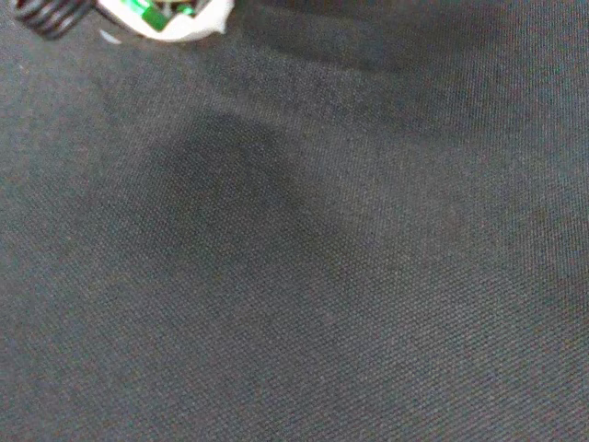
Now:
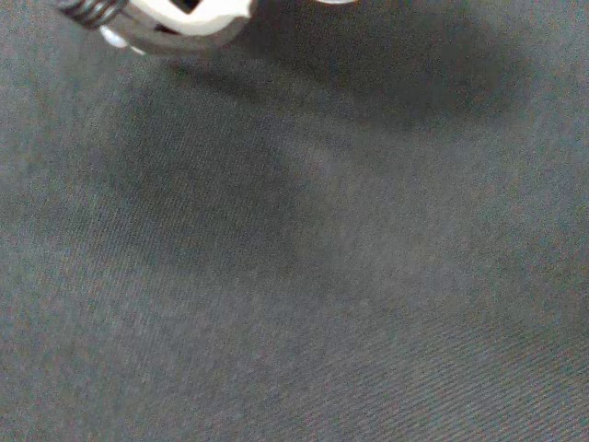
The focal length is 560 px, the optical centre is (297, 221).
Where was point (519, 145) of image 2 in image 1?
[550, 103]
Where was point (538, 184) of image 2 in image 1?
[571, 139]
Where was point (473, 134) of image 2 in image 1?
[505, 96]
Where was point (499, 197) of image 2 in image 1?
[533, 153]
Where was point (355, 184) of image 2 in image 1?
[393, 149]
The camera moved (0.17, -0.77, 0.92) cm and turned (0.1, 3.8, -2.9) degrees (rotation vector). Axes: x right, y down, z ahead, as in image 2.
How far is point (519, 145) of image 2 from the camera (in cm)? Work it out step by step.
Match in image 1: (550, 103)
Lens distortion: small
With the camera's turn undone = (550, 103) rotated by (-0.1, -3.8, 2.9) degrees = (512, 119)
Shift in y = 119 − 145 = -26 px
Pixels from centre = 119 − 221 = -102 px
Depth = (focal length × move down − pixels from centre × move ahead) ÷ shift = (560 × (-0.77) − (-102) × 0.92) ÷ (-26) = (-431.2 − (-93.84)) ÷ (-26) = -337.36 ÷ (-26) = 13.0 cm
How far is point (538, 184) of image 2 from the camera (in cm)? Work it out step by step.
Match in image 1: (571, 139)
Lens distortion: small
With the camera's turn undone = (571, 139) rotated by (-0.1, -3.8, 2.9) degrees = (530, 155)
Shift in y = 155 − 184 = -29 px
Pixels from centre = 155 − 221 = -66 px
Depth = (focal length × move down − pixels from centre × move ahead) ÷ shift = (560 × (-0.77) − (-66) × 0.92) ÷ (-29) = (-431.2 − (-60.72)) ÷ (-29) = -370.48 ÷ (-29) = 12.8 cm
